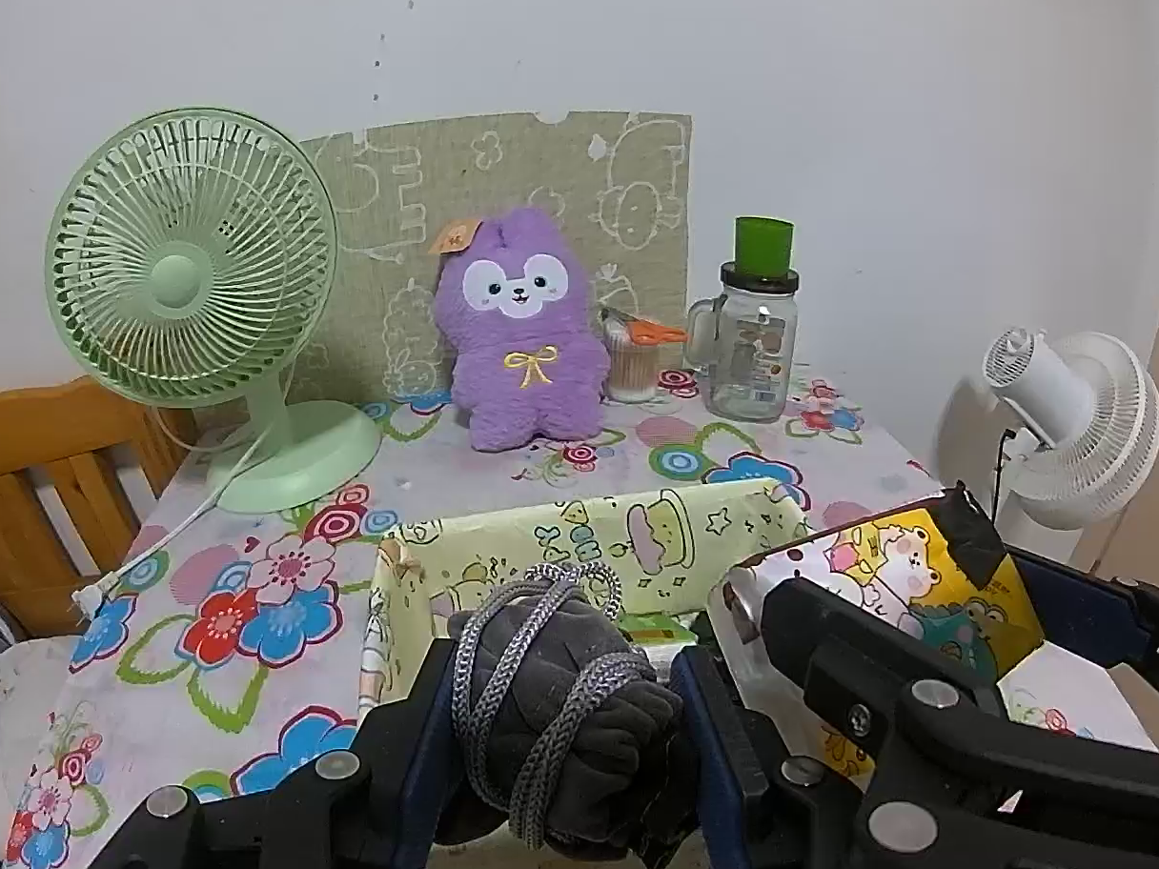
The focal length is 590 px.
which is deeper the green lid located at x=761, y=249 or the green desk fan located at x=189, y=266 The green lid.
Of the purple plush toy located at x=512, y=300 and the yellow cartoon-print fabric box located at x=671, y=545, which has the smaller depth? It's the yellow cartoon-print fabric box.
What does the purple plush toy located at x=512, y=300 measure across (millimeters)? About 121 mm.
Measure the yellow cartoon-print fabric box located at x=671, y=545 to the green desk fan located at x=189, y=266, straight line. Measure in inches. Just about 12.9 in.
